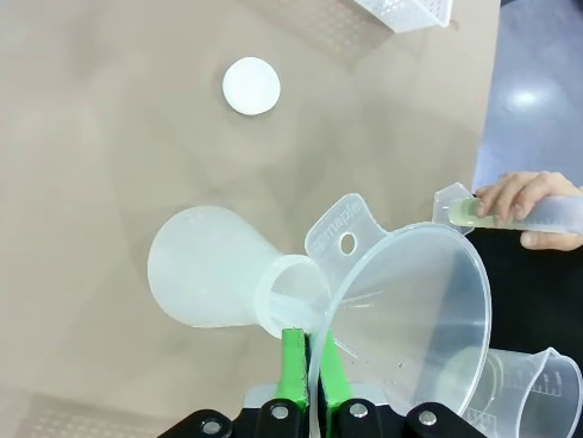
If I'm looking through this camera, how far away is the solution located at column 463, row 210? (Unit: millimetres) Just the number.
Answer:
437
which one is more distant the spot at column 445, row 5 or the spot at column 19, row 48
Answer:
spot at column 445, row 5
what depth is the spot at column 45, row 139 at
(Unit: millimetres) Just the number.
Answer:
306
